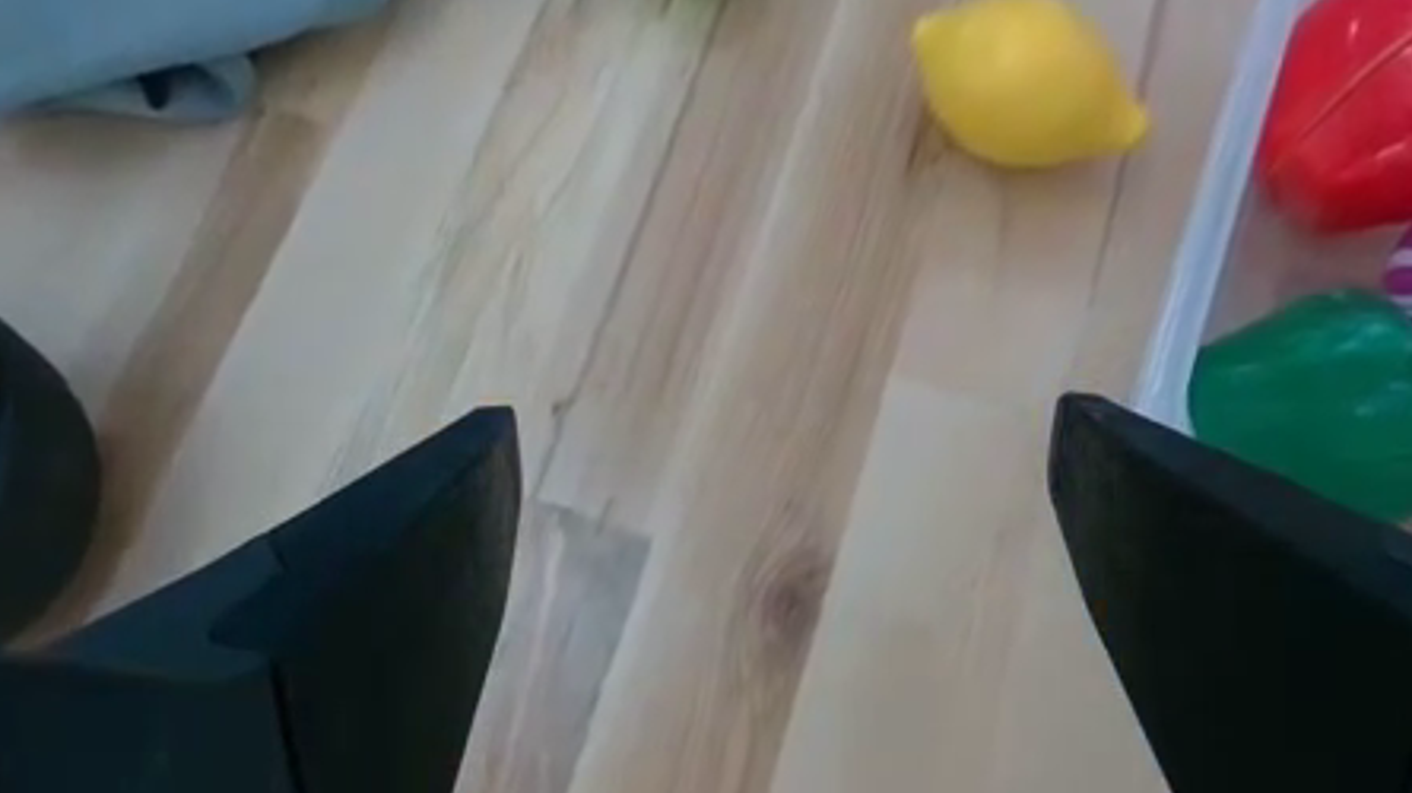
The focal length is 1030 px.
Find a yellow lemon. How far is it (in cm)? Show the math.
Position in the image: (1032, 103)
Endpoints: (929, 101), (1111, 60)
Size in the image = √((1111 - 929)² + (101 - 60)²) = 187 px
Real size ≈ 4.4 cm
Distance from the camera = focal length · real size / size in the image = 1030 · 4.4 / 187 = 24.2 cm
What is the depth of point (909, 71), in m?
0.294
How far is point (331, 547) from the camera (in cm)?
7.3
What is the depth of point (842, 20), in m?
0.303
